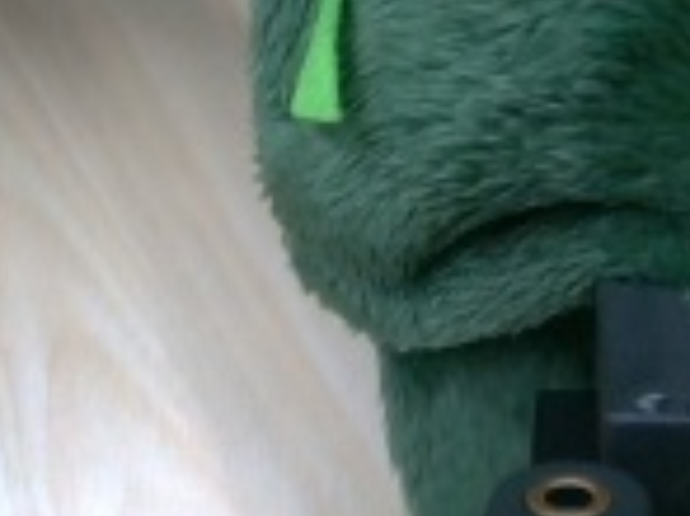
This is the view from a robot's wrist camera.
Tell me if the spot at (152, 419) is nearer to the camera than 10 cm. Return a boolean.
False
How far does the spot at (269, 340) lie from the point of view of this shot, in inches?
Approx. 7.6 in
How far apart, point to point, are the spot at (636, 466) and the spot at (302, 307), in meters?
Approx. 0.126 m
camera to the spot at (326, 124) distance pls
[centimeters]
Approx. 11.7 cm
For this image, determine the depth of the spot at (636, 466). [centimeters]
Approx. 7.2 cm
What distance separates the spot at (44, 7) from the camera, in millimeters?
Approx. 267 mm
